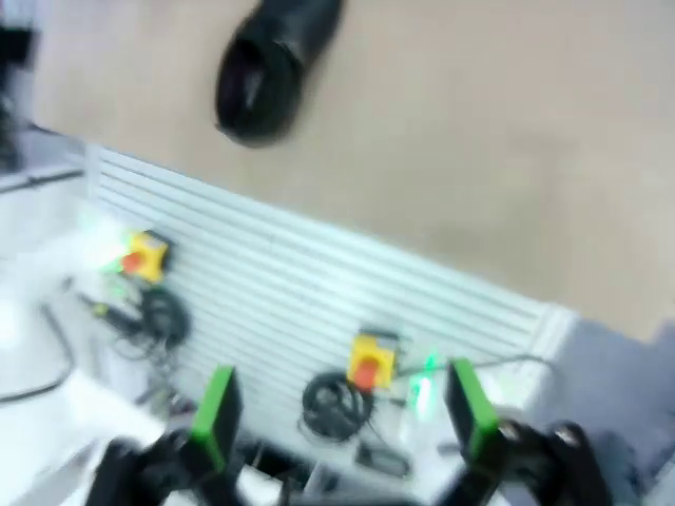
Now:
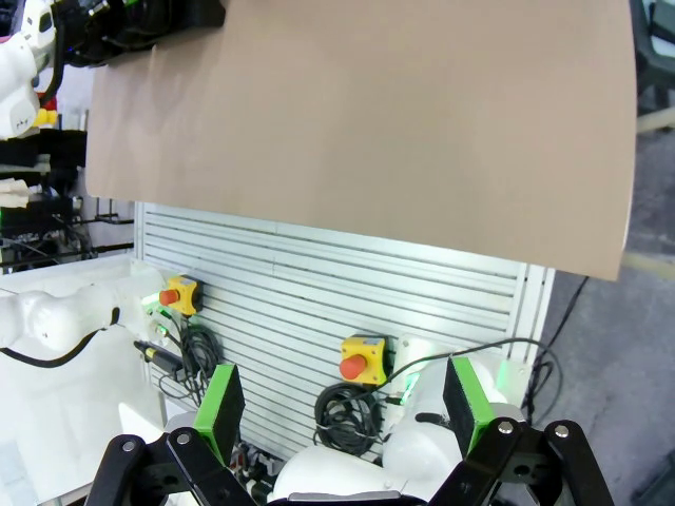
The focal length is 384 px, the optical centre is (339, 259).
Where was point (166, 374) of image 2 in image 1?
[120, 335]
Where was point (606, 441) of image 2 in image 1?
[543, 411]
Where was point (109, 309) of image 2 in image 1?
[61, 274]
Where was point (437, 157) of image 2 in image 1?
[526, 189]
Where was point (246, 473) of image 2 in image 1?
hidden
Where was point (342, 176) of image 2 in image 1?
[406, 180]
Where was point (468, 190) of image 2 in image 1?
[549, 233]
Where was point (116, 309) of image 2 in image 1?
[71, 278]
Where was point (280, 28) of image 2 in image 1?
out of view
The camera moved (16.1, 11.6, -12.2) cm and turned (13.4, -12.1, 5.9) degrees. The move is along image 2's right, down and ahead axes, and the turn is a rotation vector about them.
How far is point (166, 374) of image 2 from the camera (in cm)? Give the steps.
In image 1: (120, 335)
Lens distortion: too large to triangulate
Depth ≈ 100.1 cm
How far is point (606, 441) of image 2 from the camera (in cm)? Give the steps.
In image 1: (543, 411)
Lens distortion: too large to triangulate
Depth ≈ 113.2 cm
